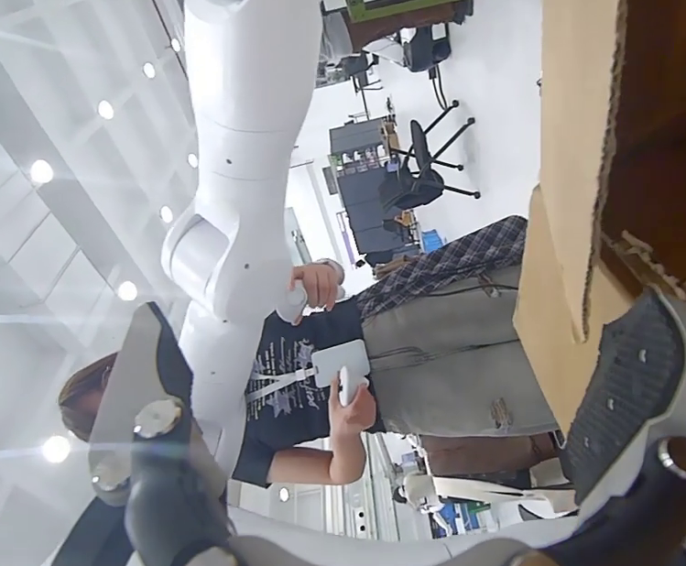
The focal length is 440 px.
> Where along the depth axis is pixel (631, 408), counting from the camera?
It's about 7.6 centimeters away.
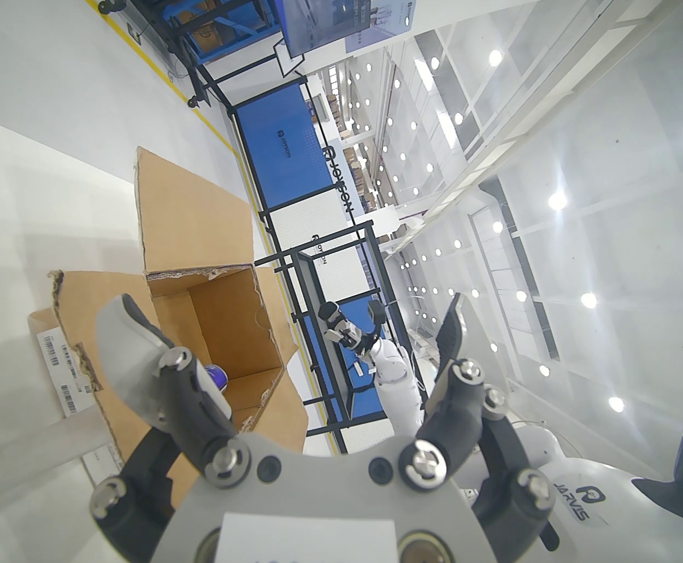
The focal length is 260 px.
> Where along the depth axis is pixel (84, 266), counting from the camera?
It's about 33.6 centimeters away.
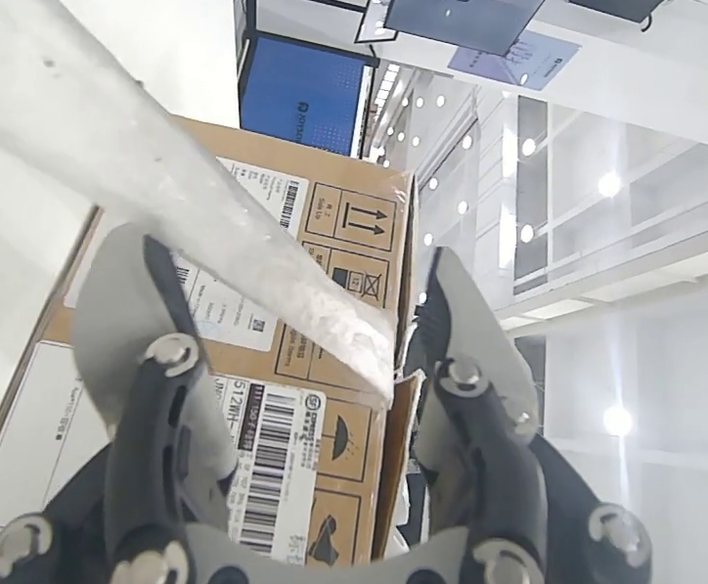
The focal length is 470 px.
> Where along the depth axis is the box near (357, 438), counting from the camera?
It's about 22.1 centimeters away.
